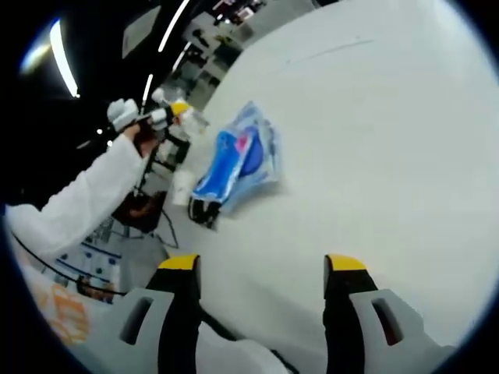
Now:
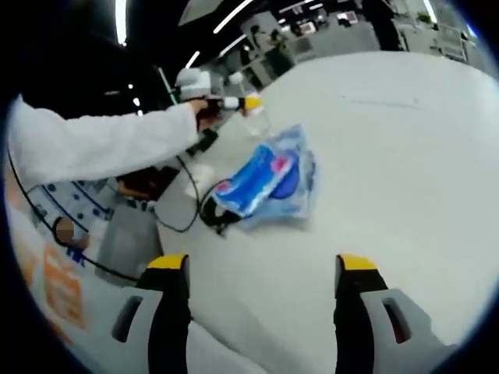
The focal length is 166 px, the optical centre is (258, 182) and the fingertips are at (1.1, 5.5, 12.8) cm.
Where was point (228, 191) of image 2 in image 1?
[202, 184]
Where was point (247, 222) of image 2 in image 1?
[228, 205]
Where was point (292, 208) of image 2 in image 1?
[261, 176]
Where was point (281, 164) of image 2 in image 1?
[243, 142]
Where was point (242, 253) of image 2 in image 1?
[232, 237]
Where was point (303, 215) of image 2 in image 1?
[272, 178]
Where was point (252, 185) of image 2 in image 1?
[222, 171]
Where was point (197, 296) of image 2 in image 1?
[206, 295]
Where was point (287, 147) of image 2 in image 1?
[246, 126]
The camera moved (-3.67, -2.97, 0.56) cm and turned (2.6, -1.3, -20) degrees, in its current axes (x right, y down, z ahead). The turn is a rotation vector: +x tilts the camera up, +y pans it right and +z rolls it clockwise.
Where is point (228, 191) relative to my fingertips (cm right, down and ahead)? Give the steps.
Same point in image 1: (202, 184)
Lens distortion: too large to triangulate
Depth by eye ~ 26.5 cm
Right of the camera = (x - centre x) * depth / focal length = (228 - 258) * 26.5 / 166 = -4.8 cm
Down from the camera = (y - centre y) * depth / focal length = (191 - 182) * 26.5 / 166 = 1.4 cm
From the fingertips = (right, down, depth) - fingertips = (-4.8, 1.4, 26.5) - (1.1, 5.5, 12.8) = (-5.9, -4.1, 13.7) cm
Would the fingertips close on that exact spot? no
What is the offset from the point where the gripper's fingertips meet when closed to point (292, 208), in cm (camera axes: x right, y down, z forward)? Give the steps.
Same point in image 1: (261, 176)
Lens distortion: small
With the camera's turn undone = (261, 176) rotated by (-2.6, 1.3, 20) degrees = (265, 185)
Shift in x = 265 - 292 = -27 px
Pixels from centre = 265 - 258 = 7 px
Depth = (focal length * move right - pixels from centre * move ahead) / shift = (166 * (-3.67) - 7 * 0.56) / (-27) = (-609.22 - 3.92) / (-27) = -613.14 / (-27) = 22.7 cm
Right of the camera ~ 4.9 cm
Down from the camera ~ 3.6 cm
From the fingertips = (right, down, depth) - fingertips = (4.9, 3.6, 22.7) - (1.1, 5.5, 12.8) = (3.8, -1.9, 9.9) cm
Would the fingertips close on that exact spot? no
